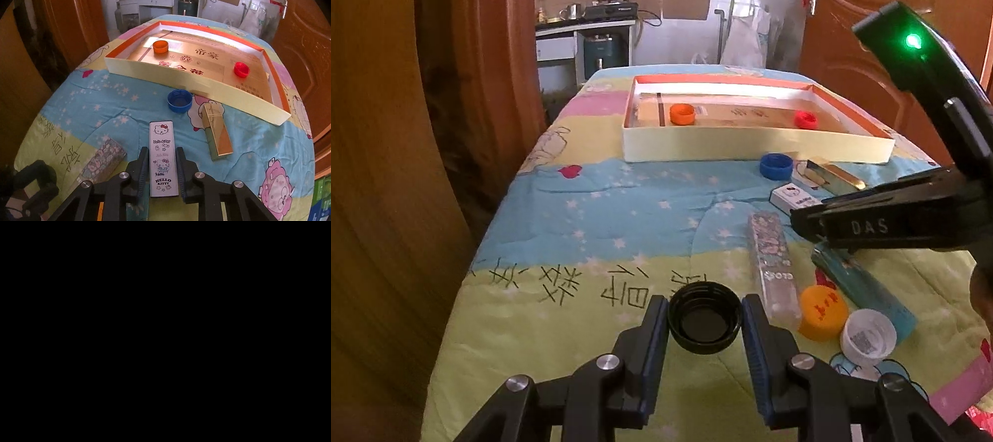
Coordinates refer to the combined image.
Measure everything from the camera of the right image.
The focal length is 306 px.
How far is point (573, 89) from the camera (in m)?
1.744
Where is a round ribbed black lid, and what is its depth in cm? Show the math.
Pixel: (704, 316)
Opposite edges: (704, 281), (704, 355)
Apparent size = 355 - 281 = 74 px
Real size ~ 3.0 cm
Depth = focal length * real size / apparent size = 306 * 3.0 / 74 = 12.4 cm
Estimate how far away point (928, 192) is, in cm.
9.1
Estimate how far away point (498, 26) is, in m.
0.186
